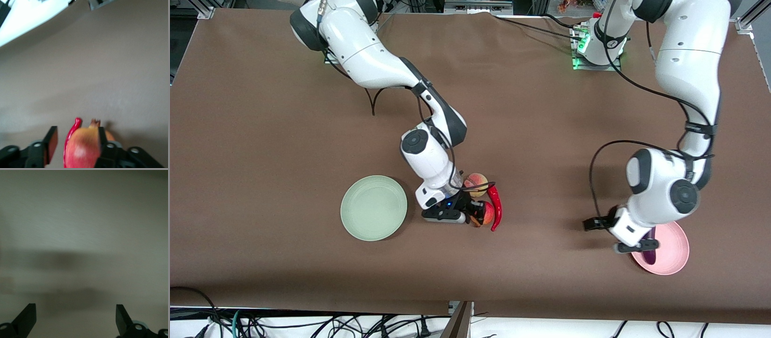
The segment joining the point at x=105, y=105 and the pomegranate at x=83, y=148 has a length of 9.5 cm.
By my estimate, the point at x=53, y=143 is 14.5 cm from the camera.
The range from the camera to the pomegranate at x=83, y=148 is 17.4 cm.
Of the two, the point at x=157, y=54 and the point at x=63, y=98, the farther is the point at x=63, y=98.
Straight-line distance, the point at x=63, y=98 to the point at x=158, y=27: 22.5 cm.
The point at x=53, y=128 lies at roughly 15.1 cm from the camera.
Relative to the camera, the point at x=105, y=105 sits at a depth of 24.7 cm.
